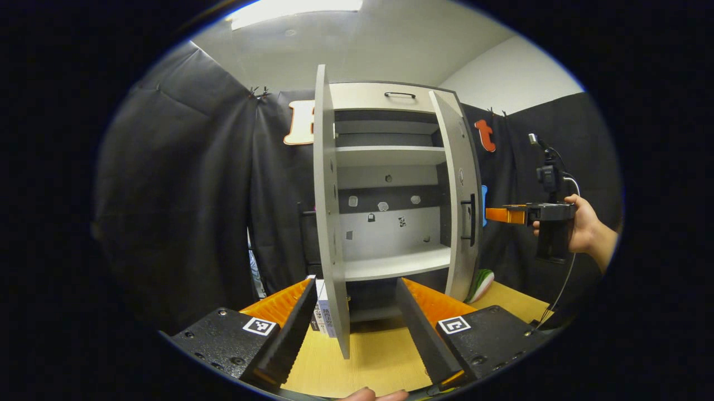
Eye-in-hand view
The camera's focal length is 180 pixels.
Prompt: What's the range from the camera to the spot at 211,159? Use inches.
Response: approximately 19.1 inches

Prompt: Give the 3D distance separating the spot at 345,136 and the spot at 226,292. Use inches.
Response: approximately 36.6 inches

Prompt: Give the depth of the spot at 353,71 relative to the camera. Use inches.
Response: approximately 61.6 inches

